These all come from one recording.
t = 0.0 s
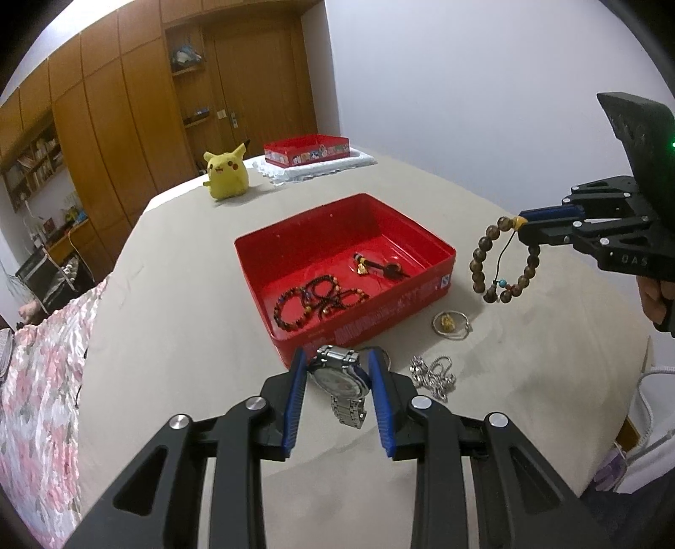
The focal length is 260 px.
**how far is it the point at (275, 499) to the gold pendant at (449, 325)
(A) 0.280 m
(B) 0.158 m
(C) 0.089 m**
(A)

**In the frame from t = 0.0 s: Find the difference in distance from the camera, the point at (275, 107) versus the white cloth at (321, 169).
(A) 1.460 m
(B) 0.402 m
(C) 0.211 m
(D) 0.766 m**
(A)

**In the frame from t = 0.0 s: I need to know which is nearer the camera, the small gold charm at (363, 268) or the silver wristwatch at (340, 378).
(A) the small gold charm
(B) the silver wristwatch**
(B)

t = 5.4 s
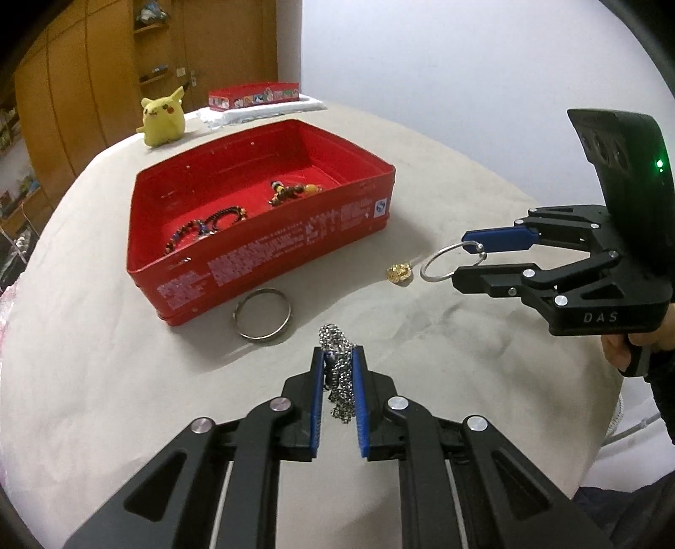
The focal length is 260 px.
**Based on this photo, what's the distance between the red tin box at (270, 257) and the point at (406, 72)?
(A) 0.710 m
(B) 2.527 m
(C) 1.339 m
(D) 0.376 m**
(C)

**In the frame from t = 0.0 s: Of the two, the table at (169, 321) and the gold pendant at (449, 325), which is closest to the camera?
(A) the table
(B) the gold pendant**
(B)

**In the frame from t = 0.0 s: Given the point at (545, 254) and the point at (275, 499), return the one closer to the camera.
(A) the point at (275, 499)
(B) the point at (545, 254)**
(A)

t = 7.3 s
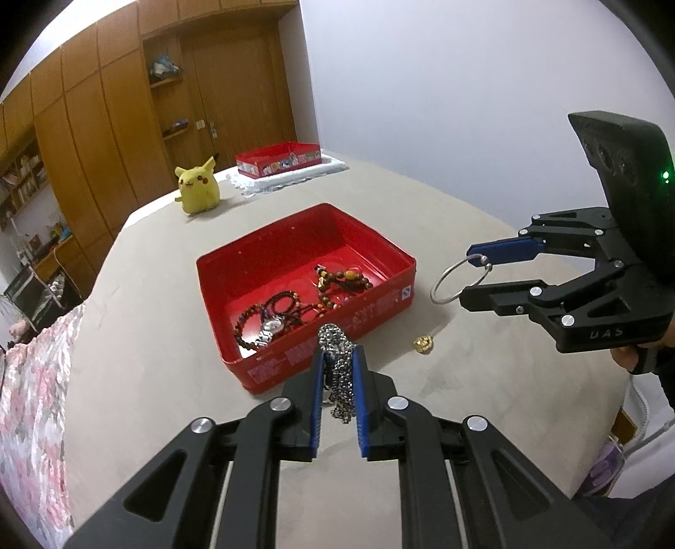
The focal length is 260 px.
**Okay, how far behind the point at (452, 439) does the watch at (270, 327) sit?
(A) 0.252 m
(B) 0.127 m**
(A)

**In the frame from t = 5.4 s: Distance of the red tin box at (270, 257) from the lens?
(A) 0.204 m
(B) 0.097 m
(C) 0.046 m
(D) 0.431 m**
(A)

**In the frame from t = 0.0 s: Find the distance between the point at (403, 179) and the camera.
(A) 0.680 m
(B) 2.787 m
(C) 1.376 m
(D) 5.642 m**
(A)

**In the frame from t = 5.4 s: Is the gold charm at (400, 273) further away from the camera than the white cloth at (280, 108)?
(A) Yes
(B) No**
(B)

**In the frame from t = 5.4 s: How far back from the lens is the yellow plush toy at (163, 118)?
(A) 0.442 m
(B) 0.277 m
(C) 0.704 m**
(A)

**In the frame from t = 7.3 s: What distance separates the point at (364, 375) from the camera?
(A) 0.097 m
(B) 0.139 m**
(A)

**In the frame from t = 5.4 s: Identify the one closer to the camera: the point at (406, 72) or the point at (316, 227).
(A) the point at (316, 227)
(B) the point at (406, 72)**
(A)

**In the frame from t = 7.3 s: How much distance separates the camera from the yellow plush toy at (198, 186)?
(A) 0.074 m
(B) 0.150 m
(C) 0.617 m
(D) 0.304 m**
(C)

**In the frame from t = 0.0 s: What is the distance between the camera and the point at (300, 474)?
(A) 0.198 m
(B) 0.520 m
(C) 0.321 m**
(A)

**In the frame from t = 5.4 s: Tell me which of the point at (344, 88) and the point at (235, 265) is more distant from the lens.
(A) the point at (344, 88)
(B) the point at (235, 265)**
(A)

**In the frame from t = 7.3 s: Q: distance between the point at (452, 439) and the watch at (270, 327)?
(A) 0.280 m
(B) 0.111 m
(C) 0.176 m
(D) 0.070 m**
(A)

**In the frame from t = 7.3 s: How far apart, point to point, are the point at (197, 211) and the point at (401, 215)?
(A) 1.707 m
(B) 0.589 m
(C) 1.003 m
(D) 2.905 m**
(B)

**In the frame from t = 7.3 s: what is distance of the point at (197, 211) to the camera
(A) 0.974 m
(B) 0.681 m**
(B)

